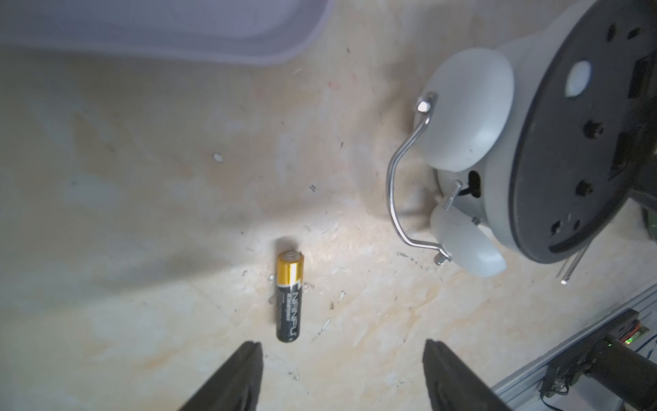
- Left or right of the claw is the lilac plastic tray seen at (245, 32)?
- Left
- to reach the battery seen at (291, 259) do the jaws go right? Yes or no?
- No
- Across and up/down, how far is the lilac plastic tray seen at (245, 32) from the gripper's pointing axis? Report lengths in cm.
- 3.4 centimeters to the left, then 10.7 centimeters up
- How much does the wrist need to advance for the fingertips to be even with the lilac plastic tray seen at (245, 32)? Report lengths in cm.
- Approx. 4.3 centimeters
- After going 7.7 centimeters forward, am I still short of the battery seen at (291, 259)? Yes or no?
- No
